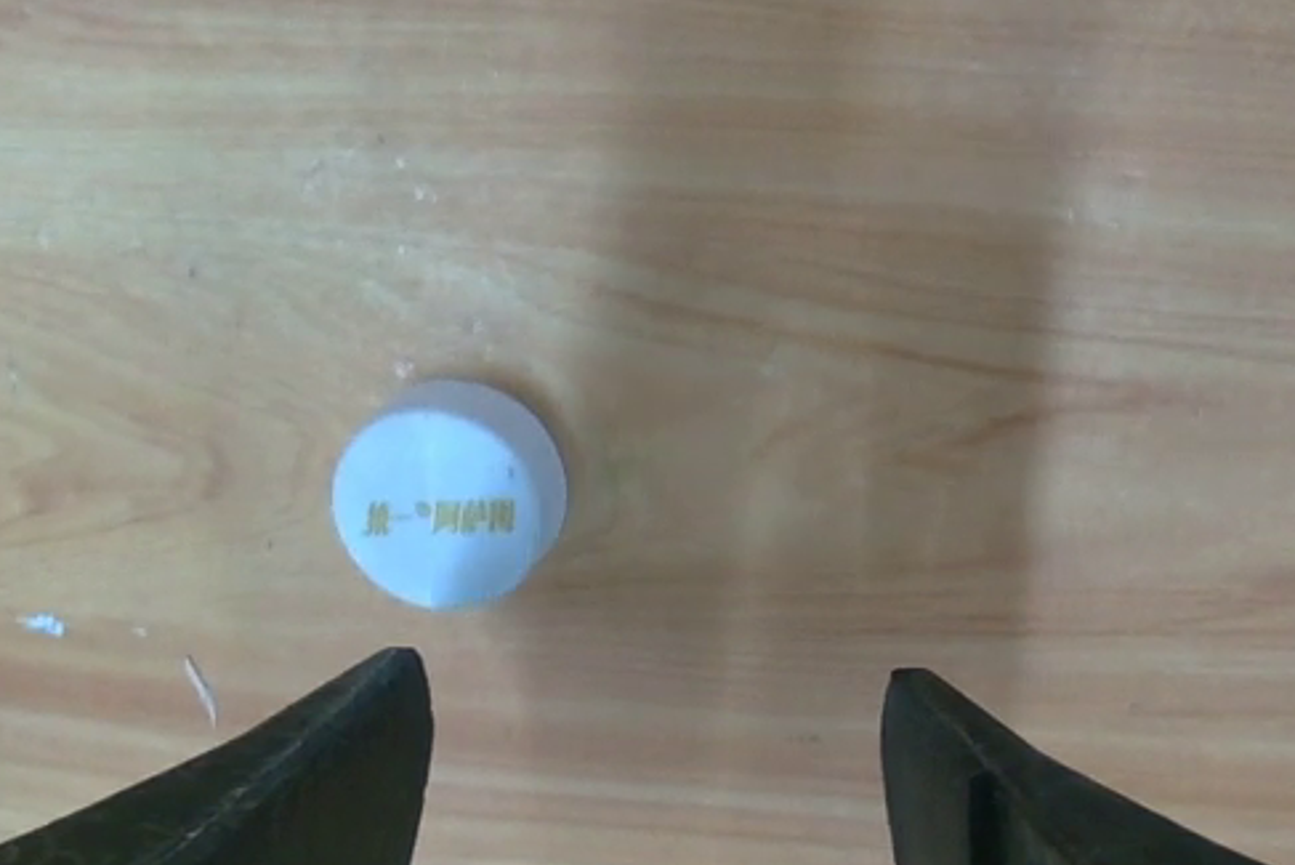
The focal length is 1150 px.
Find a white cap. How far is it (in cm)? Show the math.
Location: (453, 469)
Opposite edges: (370, 578), (531, 416)
Size in pixels = sqrt((531 - 370)^2 + (578 - 416)^2) = 228 px
Real size ≈ 3.1 cm
Distance from the camera = focal length * real size / size in pixels = 1150 * 3.1 / 228 = 15.6 cm
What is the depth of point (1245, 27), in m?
0.130
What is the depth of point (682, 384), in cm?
15.3
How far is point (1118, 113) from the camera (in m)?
0.135
